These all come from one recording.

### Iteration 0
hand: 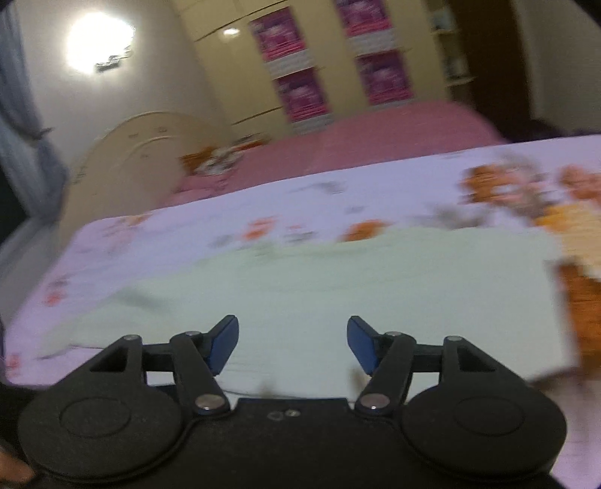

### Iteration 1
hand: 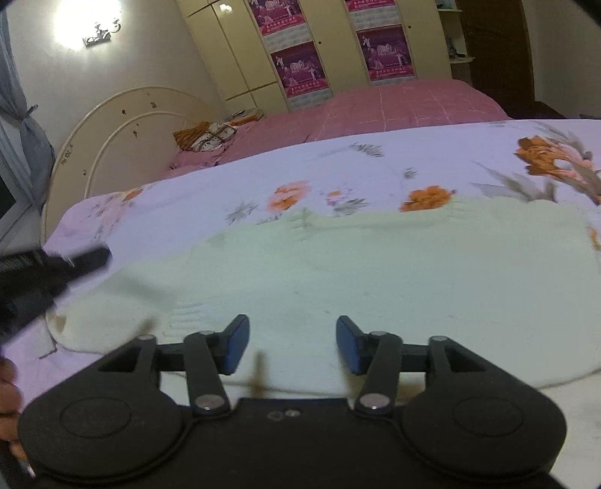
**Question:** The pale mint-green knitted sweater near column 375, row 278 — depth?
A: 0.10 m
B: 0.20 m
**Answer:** B

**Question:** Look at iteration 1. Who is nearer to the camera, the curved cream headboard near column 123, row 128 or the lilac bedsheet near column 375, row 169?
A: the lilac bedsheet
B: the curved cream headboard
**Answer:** A

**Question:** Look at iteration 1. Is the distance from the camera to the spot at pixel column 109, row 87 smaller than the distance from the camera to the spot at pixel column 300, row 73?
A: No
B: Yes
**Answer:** B

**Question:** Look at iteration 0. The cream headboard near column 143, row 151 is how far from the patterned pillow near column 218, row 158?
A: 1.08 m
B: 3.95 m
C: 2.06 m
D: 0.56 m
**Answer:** D

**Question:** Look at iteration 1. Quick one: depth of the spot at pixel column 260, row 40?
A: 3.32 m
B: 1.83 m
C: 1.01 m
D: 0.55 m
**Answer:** B

